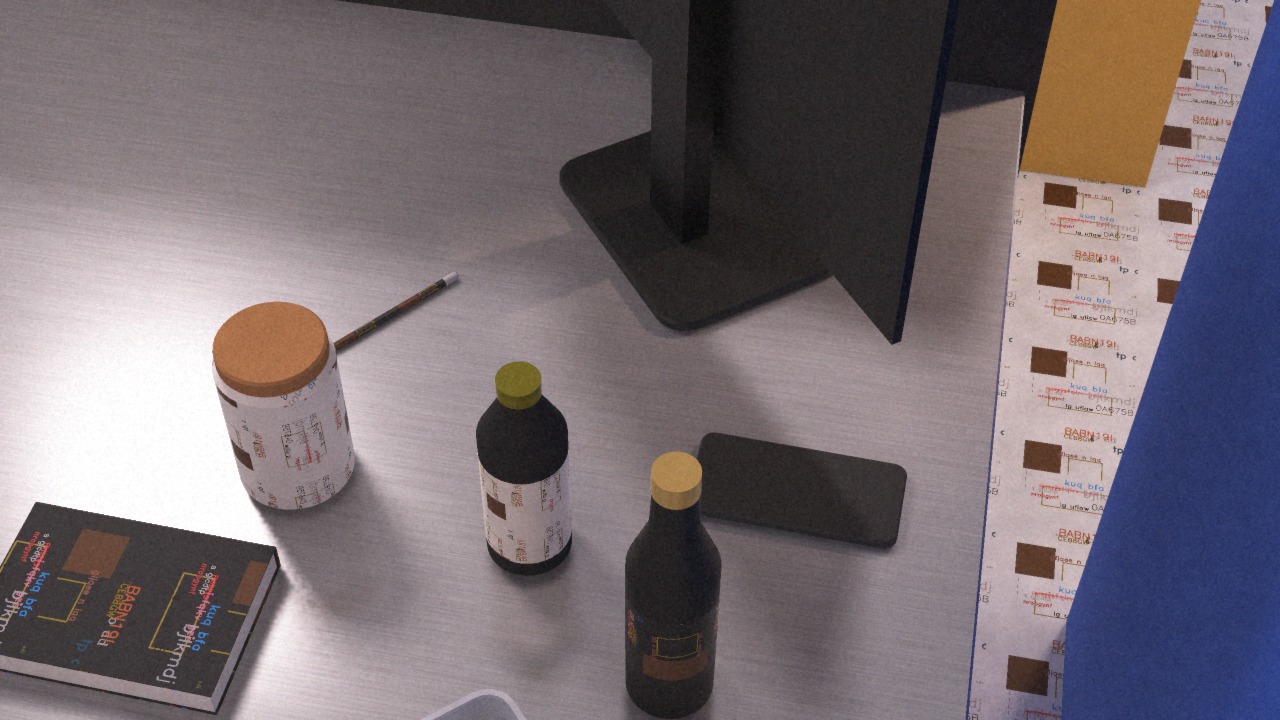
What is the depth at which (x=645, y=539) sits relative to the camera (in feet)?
3.568

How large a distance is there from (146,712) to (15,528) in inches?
7.64

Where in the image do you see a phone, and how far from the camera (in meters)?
[801, 490], 1.316 meters

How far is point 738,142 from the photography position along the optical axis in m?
1.371

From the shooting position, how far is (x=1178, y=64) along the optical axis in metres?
2.587

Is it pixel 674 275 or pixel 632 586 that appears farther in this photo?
pixel 674 275

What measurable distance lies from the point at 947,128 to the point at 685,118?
0.320m

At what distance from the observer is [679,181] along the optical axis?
1.435 metres

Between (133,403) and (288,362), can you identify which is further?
(133,403)

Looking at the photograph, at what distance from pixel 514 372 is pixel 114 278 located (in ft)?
1.529

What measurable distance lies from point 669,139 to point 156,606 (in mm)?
531

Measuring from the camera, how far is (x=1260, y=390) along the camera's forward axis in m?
1.346

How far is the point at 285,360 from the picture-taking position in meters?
1.219

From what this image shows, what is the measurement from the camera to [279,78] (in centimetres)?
163.2

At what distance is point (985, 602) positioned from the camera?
226.8cm

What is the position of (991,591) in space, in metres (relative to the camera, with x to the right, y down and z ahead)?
(0.447, 0.294, 2.279)

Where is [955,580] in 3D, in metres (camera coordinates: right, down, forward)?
(0.224, 0.157, 1.274)

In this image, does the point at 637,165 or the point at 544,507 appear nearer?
the point at 544,507

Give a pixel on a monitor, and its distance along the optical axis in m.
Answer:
(796, 130), 1.274 m
